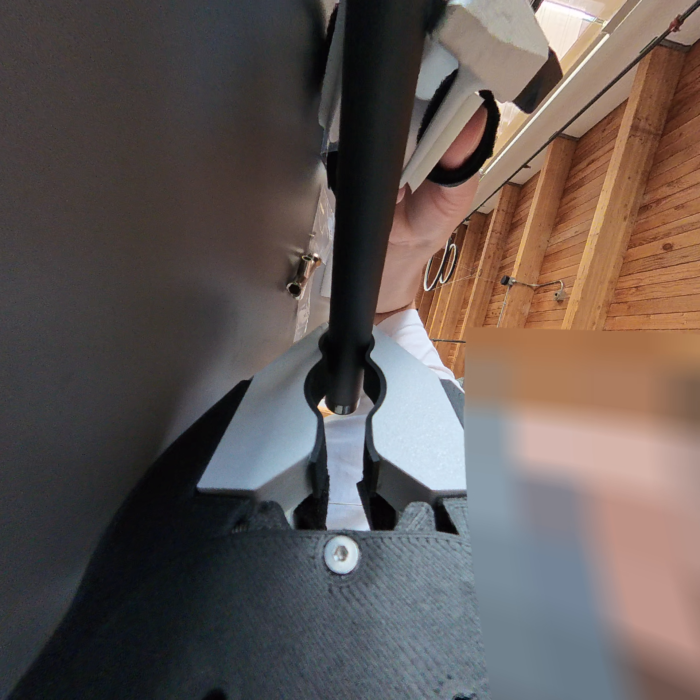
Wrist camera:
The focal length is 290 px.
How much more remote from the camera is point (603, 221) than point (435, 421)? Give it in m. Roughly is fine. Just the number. 2.6
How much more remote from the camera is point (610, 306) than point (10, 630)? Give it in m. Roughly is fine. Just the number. 2.7
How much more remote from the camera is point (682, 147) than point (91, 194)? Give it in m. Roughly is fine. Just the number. 2.4
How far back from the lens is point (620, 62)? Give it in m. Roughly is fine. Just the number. 2.8
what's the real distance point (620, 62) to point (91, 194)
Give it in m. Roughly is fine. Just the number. 4.8
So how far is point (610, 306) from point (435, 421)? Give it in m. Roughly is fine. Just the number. 3.6
